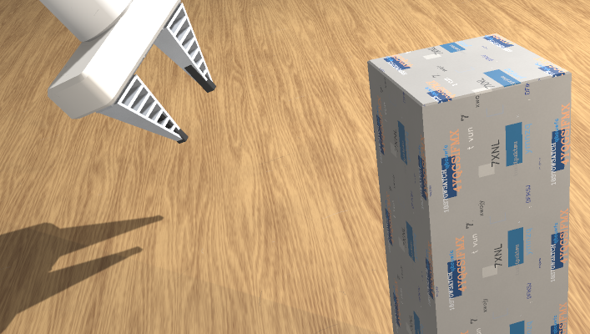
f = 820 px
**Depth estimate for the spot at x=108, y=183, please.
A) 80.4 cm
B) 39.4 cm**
A)

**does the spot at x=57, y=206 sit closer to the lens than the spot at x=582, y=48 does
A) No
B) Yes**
B)

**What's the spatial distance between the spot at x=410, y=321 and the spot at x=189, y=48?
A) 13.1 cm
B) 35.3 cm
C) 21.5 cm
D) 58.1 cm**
B)

